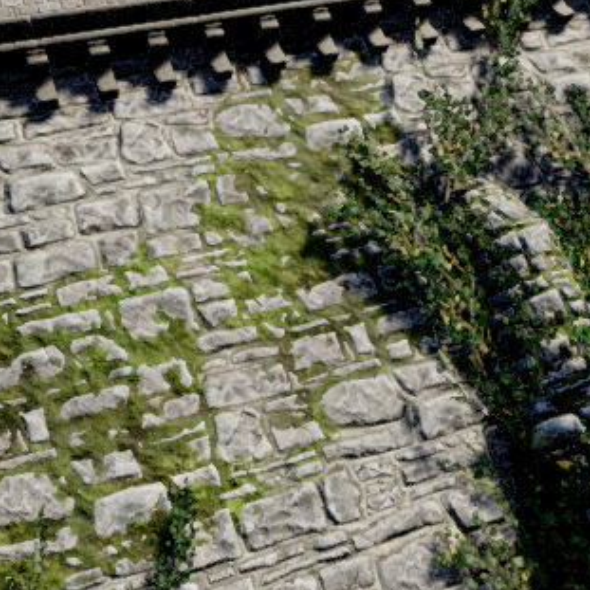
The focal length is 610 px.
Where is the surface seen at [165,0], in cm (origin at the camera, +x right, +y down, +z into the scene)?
(-221, -484, 1037)

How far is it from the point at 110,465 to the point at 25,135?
5.39 metres

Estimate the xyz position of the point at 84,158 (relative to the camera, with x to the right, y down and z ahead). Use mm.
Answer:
(-3366, -2166, 9450)

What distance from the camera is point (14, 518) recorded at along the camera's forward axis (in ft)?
23.5

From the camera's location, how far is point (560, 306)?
10.2 metres

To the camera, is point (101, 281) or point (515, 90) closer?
point (101, 281)

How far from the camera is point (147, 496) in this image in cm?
782

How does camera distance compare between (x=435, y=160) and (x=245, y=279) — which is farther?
(x=435, y=160)

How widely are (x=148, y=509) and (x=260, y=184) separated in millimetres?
5445

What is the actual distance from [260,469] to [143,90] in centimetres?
650

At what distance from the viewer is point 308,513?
843 cm

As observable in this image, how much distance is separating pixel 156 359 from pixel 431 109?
6836 millimetres

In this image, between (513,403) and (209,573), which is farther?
(513,403)

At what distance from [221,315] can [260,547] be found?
338cm

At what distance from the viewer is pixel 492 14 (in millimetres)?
12823

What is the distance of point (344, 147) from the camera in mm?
10814

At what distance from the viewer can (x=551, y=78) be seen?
13.0m

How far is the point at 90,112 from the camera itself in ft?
32.1

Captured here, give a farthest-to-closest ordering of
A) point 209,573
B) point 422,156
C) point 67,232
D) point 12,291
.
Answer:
point 422,156 > point 67,232 > point 12,291 > point 209,573

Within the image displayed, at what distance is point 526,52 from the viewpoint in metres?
13.0

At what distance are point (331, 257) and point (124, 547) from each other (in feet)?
17.9

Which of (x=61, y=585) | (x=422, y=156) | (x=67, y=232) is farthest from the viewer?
(x=422, y=156)

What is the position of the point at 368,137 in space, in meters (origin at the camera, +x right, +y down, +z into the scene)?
(1.16, -2.65, 11.22)
